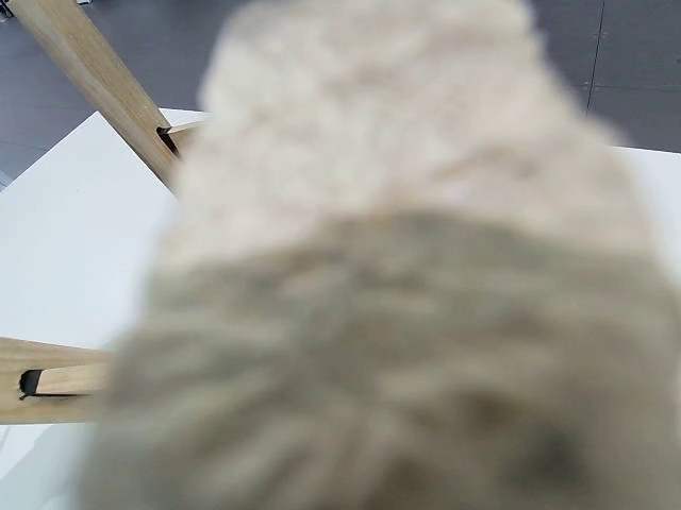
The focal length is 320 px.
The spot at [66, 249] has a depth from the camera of 14.5 in.
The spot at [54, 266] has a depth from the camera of 14.1 in.
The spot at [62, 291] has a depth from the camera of 13.3 in.
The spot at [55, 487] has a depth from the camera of 9.2 in.
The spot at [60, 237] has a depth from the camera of 15.1 in.
